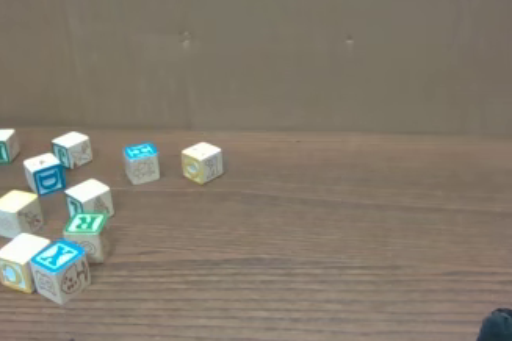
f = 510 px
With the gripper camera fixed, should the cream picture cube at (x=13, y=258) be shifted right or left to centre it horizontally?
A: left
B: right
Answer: B
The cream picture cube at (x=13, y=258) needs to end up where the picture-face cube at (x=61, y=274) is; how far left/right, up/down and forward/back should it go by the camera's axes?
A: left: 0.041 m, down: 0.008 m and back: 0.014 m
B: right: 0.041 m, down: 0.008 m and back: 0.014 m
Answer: B
